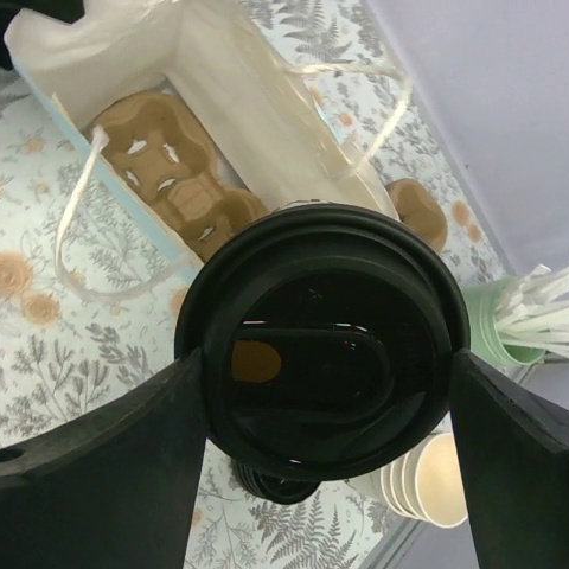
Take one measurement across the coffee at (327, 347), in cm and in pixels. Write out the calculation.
Real size ≈ 8.1 cm
Edges: (273, 213), (377, 469)
Size in the image = √((377 - 273)² + (469 - 213)²) = 276 px
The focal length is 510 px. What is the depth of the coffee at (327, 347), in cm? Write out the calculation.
Depth = focal length × real size / size in the image = 510 × 8.1 / 276 = 15.0 cm
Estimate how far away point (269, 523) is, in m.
0.560
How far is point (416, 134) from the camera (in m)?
0.773
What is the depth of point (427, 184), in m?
0.770
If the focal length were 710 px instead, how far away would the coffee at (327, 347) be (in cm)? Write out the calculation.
Depth = focal length × real size / size in the image = 710 × 8.1 / 276 = 20.8 cm
